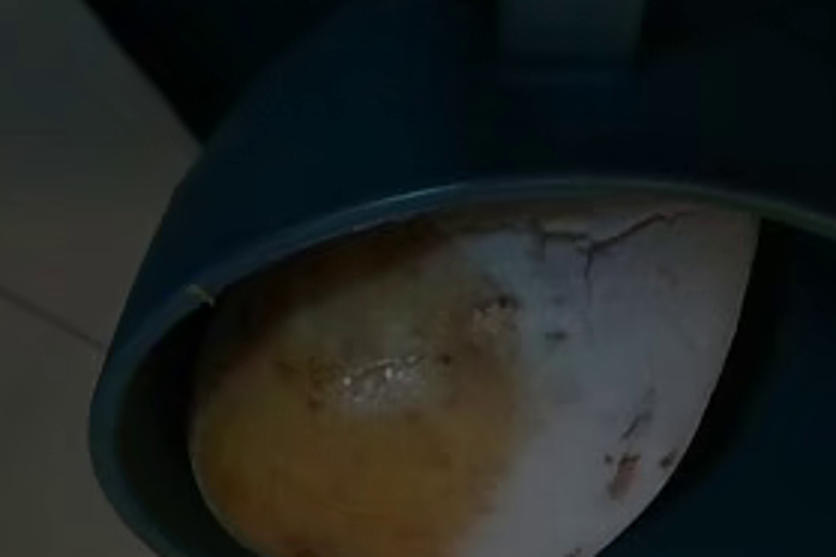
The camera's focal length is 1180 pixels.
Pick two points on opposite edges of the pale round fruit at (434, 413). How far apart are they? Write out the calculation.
Actual size: about 5.4 cm
Edges: (187, 438), (718, 386)
Size in the image = sqrt((718 - 187)^2 + (438 - 386)^2) = 534 px
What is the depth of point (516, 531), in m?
0.111
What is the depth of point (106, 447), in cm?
10.9
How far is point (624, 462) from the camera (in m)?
0.115
